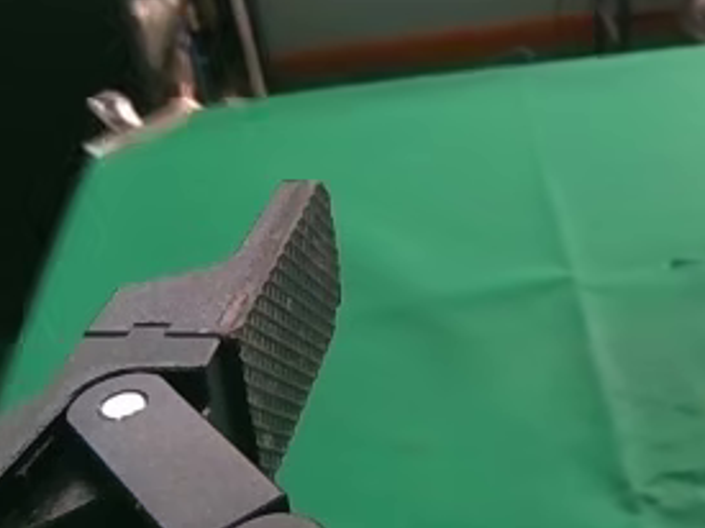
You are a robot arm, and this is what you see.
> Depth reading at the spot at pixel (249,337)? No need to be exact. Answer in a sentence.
From the lens, the spot at pixel (249,337) is about 12cm away.
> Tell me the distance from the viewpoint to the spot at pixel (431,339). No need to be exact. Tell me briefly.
The depth of the spot at pixel (431,339) is 74cm.
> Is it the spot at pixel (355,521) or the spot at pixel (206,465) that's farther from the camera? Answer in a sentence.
Of the spot at pixel (355,521) and the spot at pixel (206,465), the one with the larger depth is the spot at pixel (355,521).
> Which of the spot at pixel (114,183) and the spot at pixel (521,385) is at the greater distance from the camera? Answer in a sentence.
Between the spot at pixel (521,385) and the spot at pixel (114,183), the one that lies farther from the camera is the spot at pixel (114,183).
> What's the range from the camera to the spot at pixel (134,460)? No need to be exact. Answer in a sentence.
From the viewpoint of this photo, the spot at pixel (134,460) is 10cm away.
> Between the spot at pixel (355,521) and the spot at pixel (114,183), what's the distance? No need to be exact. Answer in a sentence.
Measured in 3D, the distance from the spot at pixel (355,521) to the spot at pixel (114,183) is 43cm.
